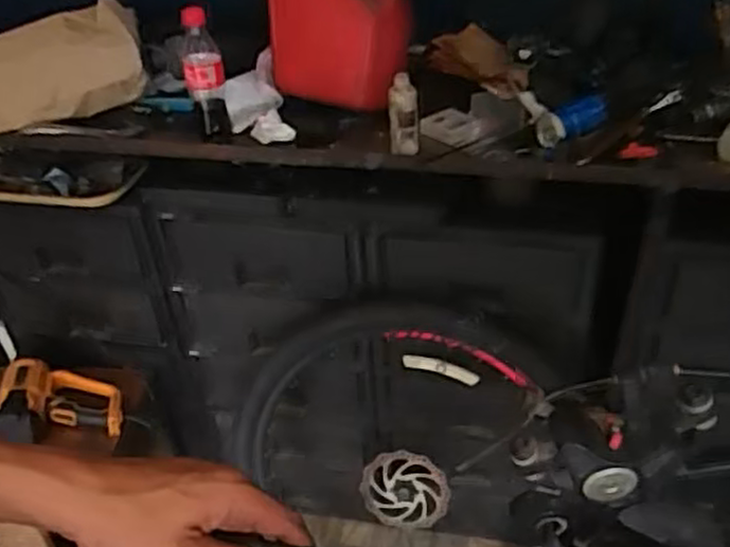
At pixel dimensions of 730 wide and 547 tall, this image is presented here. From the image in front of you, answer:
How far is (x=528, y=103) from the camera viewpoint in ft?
3.81

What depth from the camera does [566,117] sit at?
1.10 metres

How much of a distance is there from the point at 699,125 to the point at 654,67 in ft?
0.57

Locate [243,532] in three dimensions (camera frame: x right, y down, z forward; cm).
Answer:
(-6.9, 15.0, 43.4)

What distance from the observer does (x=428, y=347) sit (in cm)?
122.9

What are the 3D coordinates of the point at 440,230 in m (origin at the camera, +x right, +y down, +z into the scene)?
(0.116, -0.063, 1.157)

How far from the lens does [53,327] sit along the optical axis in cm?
148.0

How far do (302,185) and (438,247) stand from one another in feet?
0.75

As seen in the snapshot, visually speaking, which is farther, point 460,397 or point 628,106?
point 460,397

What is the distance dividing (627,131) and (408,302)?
0.42m

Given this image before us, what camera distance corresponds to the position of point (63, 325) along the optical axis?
146.7cm

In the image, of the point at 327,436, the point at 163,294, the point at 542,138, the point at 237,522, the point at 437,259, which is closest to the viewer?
the point at 237,522

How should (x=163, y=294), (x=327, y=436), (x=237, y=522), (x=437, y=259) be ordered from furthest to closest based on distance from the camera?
(x=327, y=436)
(x=163, y=294)
(x=437, y=259)
(x=237, y=522)

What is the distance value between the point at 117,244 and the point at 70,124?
20.5 centimetres

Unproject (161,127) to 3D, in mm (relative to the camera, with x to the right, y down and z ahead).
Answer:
(-309, -220, 1205)

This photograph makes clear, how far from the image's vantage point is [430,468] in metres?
1.25

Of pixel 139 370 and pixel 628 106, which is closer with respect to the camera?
pixel 628 106

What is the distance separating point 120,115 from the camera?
1216mm

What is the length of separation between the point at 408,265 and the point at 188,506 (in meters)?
0.84

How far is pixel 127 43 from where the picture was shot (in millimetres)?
1213

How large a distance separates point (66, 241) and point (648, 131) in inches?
37.25

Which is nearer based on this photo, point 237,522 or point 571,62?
point 237,522

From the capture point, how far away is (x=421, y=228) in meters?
1.16
